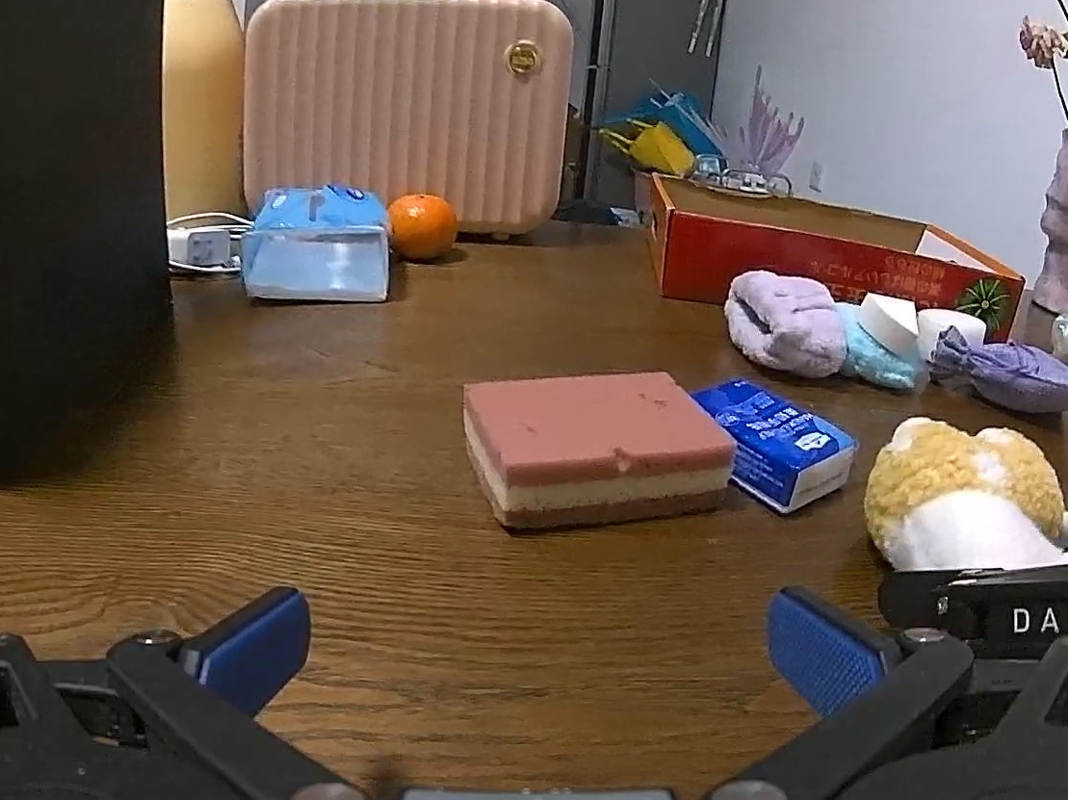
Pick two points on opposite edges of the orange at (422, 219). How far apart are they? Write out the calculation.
Actual size ≈ 5.7 cm
Edge pixels: (422, 193), (422, 260)
Apparent size = 260 - 193 = 67 px
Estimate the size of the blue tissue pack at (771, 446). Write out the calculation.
Actual size ≈ 7.7 cm
Edge pixels: (697, 401), (838, 488)
Apparent size = √((838 - 697)² + (488 - 401)²) = 166 px
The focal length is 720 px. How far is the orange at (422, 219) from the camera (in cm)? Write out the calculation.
Distance from the camera = focal length · actual size / apparent size = 720 · 5.7 / 67 = 61.3 cm
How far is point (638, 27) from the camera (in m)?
2.823
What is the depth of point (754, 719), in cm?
19.8
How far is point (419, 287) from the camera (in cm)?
53.4
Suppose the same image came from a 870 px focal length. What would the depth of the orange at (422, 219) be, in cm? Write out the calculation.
Distance from the camera = focal length · actual size / apparent size = 870 · 5.7 / 67 = 74.0 cm
